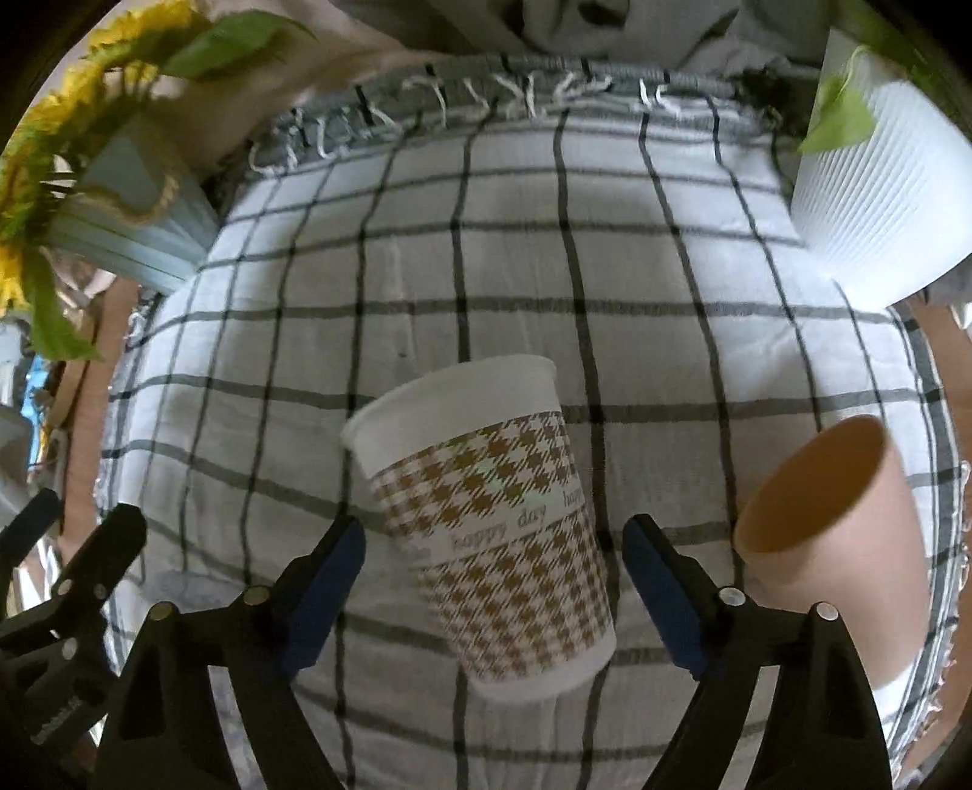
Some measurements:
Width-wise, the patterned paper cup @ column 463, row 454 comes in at 2.0 in.
